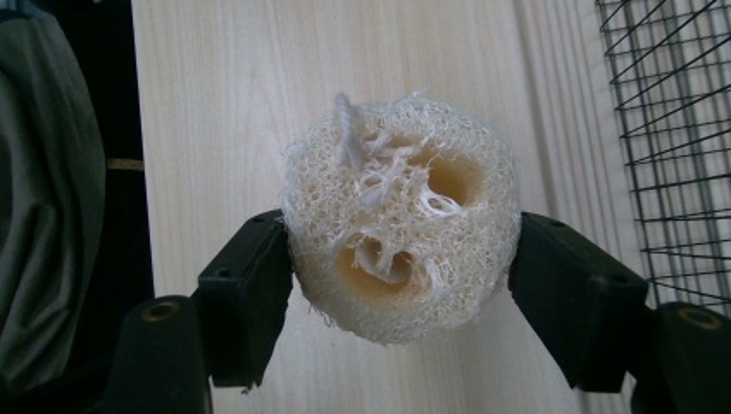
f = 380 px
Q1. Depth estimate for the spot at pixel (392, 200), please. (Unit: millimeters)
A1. 74

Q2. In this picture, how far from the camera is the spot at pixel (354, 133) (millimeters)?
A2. 70

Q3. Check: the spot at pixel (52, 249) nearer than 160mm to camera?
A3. nope

